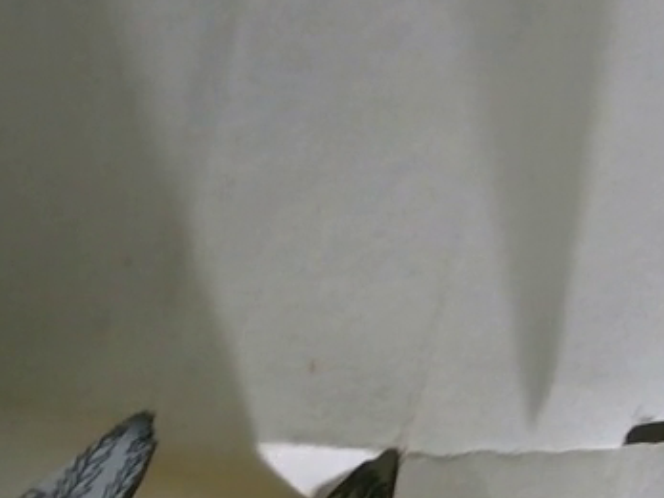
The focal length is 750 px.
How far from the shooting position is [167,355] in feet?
0.304

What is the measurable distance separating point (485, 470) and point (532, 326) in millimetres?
25

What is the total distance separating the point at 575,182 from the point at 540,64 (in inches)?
0.77

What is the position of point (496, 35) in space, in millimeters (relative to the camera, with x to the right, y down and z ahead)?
(23, -30, 105)

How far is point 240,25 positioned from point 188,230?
0.080 feet

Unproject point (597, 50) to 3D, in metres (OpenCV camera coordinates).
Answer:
(0.041, -0.031, 0.113)

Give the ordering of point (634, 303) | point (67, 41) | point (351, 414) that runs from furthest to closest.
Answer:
1. point (634, 303)
2. point (351, 414)
3. point (67, 41)

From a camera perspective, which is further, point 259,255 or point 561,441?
point 561,441

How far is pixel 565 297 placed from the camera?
0.390 feet

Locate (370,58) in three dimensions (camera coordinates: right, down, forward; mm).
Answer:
(5, -24, 98)

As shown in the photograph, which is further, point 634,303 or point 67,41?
point 634,303

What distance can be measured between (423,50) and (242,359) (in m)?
0.047

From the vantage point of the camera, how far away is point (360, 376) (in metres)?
0.104

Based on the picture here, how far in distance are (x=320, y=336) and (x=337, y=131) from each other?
0.088 ft

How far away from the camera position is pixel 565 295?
11.9 cm

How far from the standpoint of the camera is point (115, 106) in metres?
0.086

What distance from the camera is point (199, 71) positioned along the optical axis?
8.9 centimetres

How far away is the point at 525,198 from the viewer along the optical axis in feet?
0.367

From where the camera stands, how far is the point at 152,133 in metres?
0.088

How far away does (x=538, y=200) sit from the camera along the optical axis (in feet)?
0.371

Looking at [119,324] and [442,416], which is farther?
[442,416]

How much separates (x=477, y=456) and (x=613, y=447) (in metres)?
0.031

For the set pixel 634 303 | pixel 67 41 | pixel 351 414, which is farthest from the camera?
pixel 634 303
